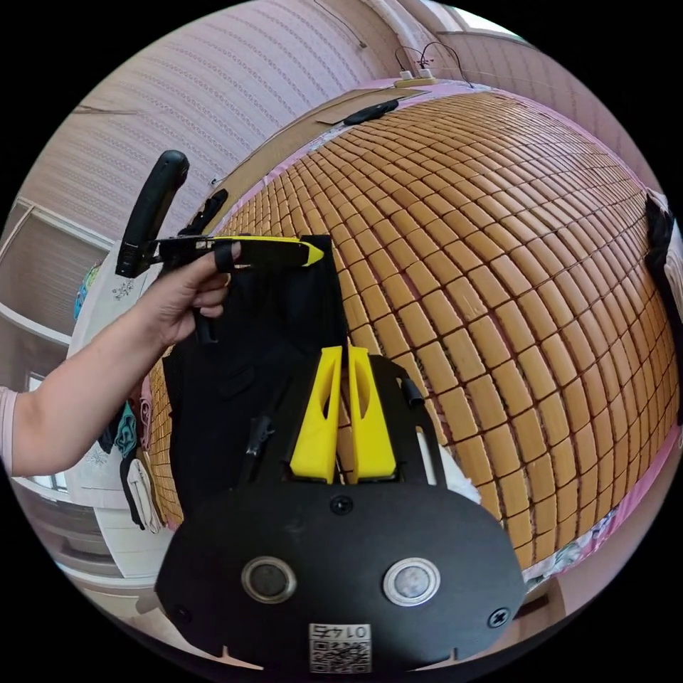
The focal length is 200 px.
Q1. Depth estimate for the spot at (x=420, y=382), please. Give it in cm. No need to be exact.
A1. 16 cm

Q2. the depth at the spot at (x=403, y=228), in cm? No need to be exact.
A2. 21 cm

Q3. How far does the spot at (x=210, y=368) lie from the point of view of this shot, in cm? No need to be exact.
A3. 33 cm

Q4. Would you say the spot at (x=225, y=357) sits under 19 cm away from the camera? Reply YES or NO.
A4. NO

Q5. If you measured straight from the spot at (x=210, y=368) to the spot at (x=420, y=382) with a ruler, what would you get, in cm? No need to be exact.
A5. 36 cm

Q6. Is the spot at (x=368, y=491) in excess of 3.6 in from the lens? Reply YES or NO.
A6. NO

